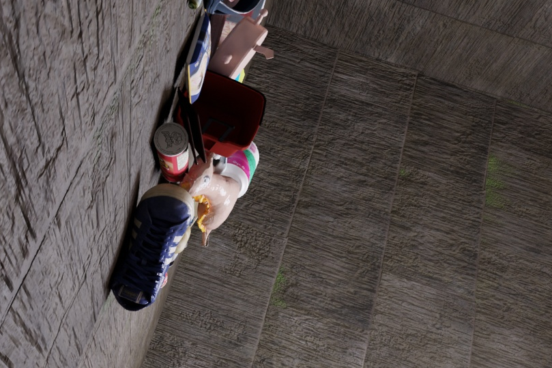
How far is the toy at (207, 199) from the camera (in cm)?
119.3
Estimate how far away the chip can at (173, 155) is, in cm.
103.4
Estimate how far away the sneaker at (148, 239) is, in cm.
98.3
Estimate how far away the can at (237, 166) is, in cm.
142.5
